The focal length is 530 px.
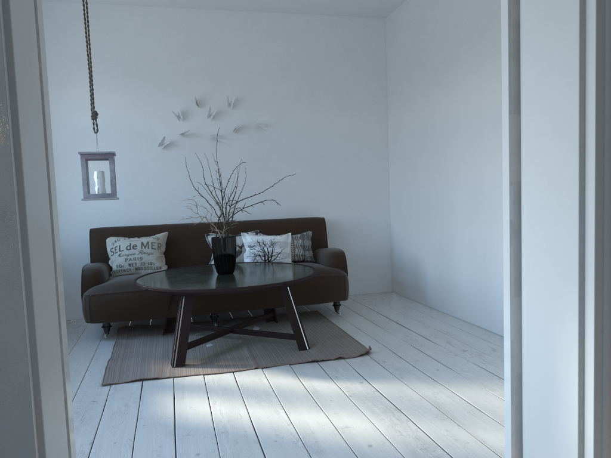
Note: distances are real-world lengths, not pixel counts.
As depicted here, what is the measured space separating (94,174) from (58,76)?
5.58 ft

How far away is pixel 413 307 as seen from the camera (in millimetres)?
4792

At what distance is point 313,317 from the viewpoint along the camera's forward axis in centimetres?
453

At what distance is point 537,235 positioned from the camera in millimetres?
1511

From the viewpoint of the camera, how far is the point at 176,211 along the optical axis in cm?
497

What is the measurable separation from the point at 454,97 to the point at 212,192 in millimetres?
2343

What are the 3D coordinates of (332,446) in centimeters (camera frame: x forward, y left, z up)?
(220, -11, -86)

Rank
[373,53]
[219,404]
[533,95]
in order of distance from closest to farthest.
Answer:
[533,95]
[219,404]
[373,53]

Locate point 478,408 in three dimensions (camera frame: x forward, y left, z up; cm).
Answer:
(253, -82, -81)

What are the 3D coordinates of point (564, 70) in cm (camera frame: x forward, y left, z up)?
(138, -67, 44)

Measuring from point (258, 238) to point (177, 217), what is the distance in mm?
880

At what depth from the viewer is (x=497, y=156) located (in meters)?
3.69

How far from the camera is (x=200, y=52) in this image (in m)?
4.93

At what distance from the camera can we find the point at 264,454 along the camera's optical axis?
2.16 metres

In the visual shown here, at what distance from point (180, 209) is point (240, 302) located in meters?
1.30

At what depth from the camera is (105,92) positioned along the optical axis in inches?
187

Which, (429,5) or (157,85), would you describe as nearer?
(429,5)

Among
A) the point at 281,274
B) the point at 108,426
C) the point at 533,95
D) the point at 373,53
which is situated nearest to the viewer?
the point at 533,95

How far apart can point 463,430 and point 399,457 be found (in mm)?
376

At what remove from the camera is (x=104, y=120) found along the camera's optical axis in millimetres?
4759

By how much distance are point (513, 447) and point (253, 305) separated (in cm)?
276

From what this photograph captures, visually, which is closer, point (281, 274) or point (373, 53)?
point (281, 274)

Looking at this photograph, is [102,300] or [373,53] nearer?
[102,300]
